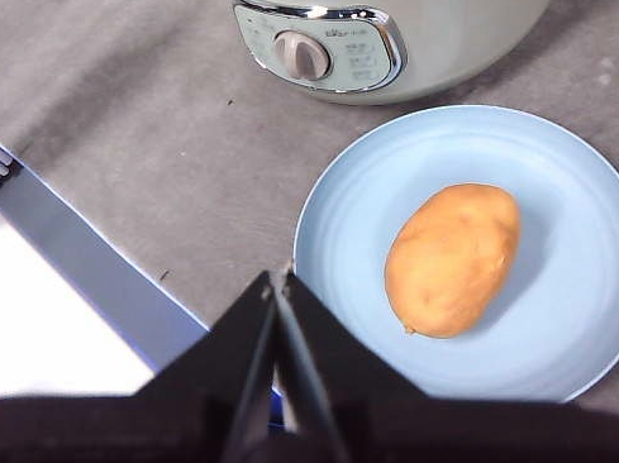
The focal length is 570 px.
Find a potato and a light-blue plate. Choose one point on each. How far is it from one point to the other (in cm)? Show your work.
Potato: at (451, 256), depth: about 30.2 cm
Light-blue plate: at (563, 319), depth: about 32.0 cm
Difference in the image plane: about 7.8 cm
Depth difference = 32.0 - 30.2 = 1.8 cm
Total distance = sqrt(difference in the image plane^2 + depth difference^2) = sqrt(7.8^2 + 1.8^2) = 8.0 cm
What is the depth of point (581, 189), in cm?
34.7
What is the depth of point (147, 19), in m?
0.584
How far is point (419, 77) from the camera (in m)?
0.380
